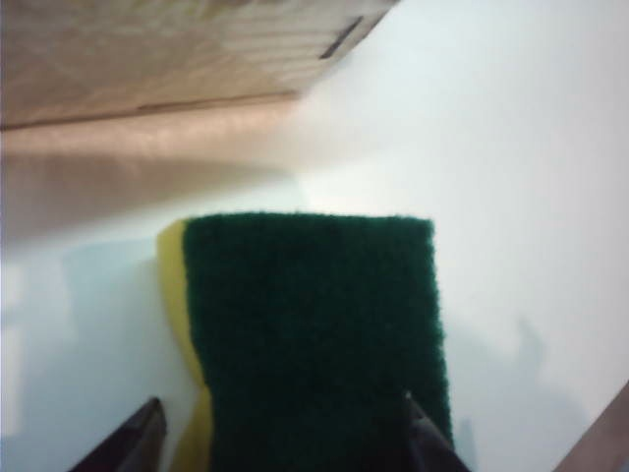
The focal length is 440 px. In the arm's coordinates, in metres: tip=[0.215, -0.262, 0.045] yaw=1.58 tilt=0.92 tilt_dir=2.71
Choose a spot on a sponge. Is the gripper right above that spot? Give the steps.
Sponge: pixel (309, 334)
Where the gripper would land: (279, 415)
Error right in the picture: about 0.004 m
Error up in the picture: about 0.016 m
Picture right, in the arm's axes = (cos(yaw), sin(yaw)) = (cos(1.58), sin(1.58)) = (-0.009, 1.000)
Picture up, in the arm's axes = (-sin(yaw), cos(yaw)) = (-1.000, -0.009)
Move = error right * picture right + error up * picture up = 0.004 * (-0.009, 1.000) + 0.016 * (-1.000, -0.009) = (-0.016, 0.004) m
Goal = tip + move = (0.215, -0.262) + (-0.016, 0.004) = (0.199, -0.258) m
Distance to move = sqrt((-0.016)^2 + 0.004^2) = 0.016 m
Lined up (within 0.02 m)? 0.016 < 0.02, so yes
